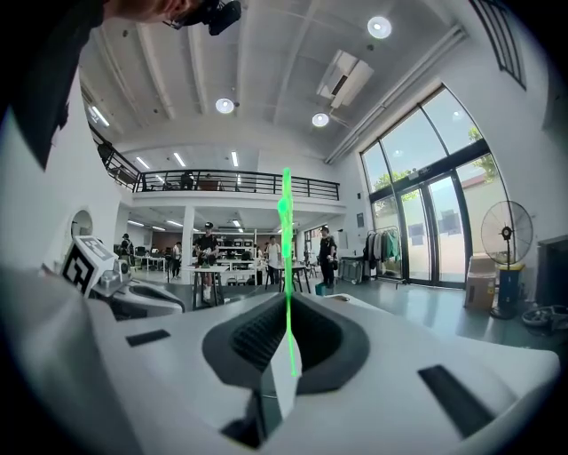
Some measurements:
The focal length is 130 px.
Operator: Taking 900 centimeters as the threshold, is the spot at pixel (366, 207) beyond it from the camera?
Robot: No
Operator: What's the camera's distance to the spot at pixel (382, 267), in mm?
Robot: 3797 millimeters
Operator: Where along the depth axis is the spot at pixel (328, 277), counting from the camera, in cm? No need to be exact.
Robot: 366 centimeters
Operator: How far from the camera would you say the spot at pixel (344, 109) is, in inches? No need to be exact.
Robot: 153 inches
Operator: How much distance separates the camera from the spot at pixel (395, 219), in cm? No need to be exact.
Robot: 331 centimeters
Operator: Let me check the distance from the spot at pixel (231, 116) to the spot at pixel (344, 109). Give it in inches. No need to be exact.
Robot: 179 inches
